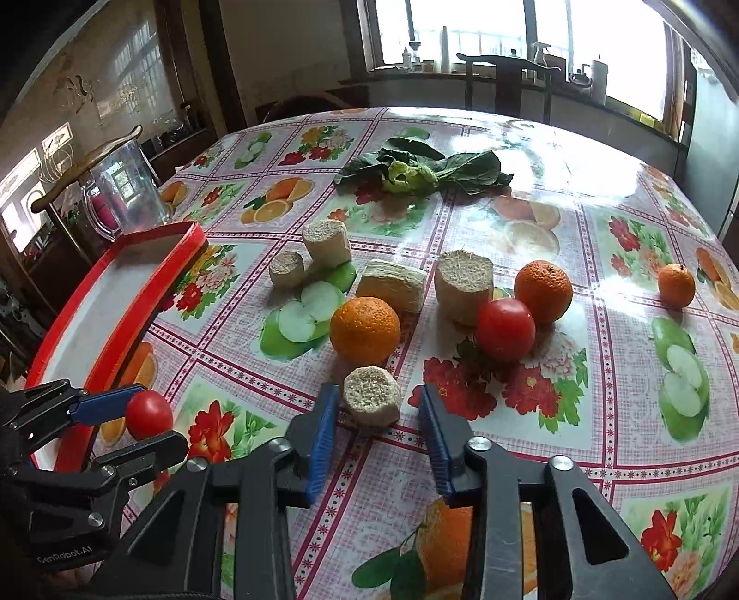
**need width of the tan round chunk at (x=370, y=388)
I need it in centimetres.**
Approximately 2.2 cm

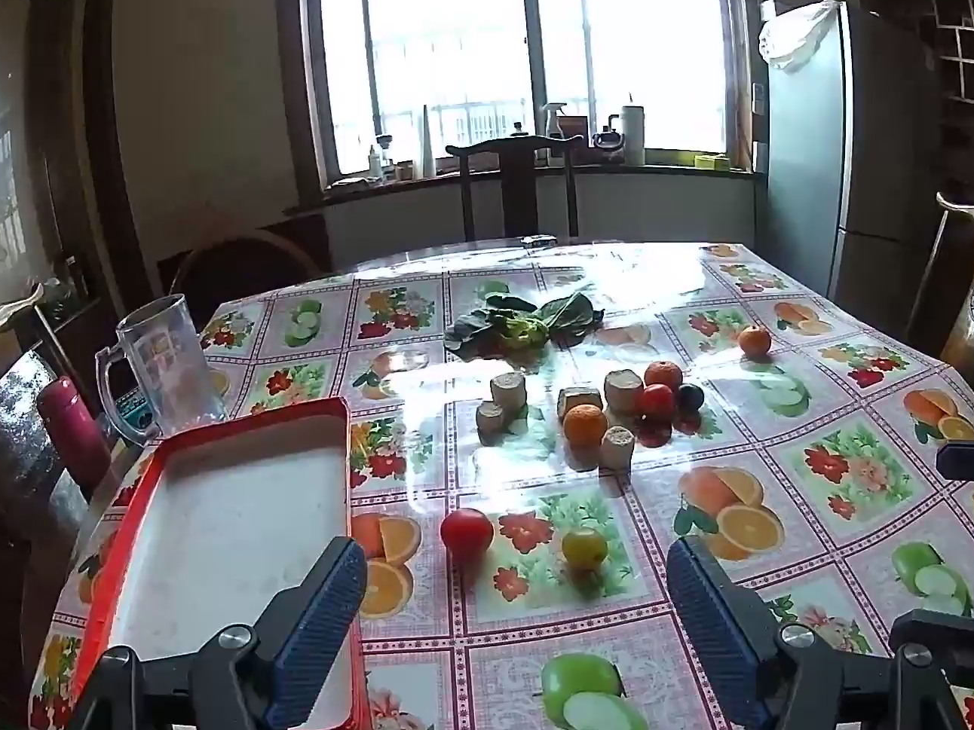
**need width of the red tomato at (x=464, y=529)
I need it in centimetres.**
Approximately 3.0 cm

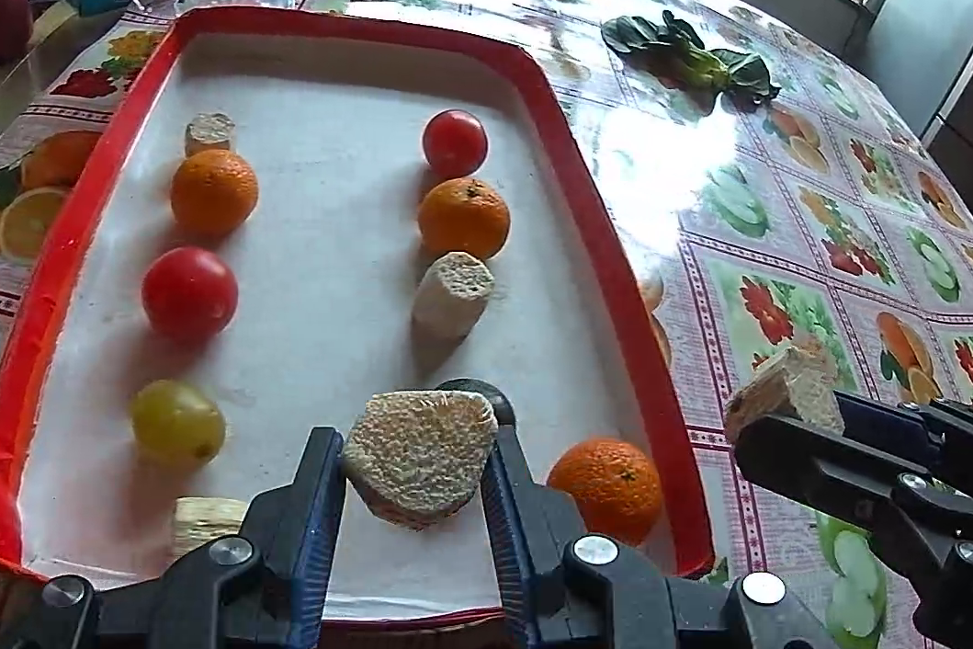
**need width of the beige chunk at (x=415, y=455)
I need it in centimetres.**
Approximately 2.6 cm

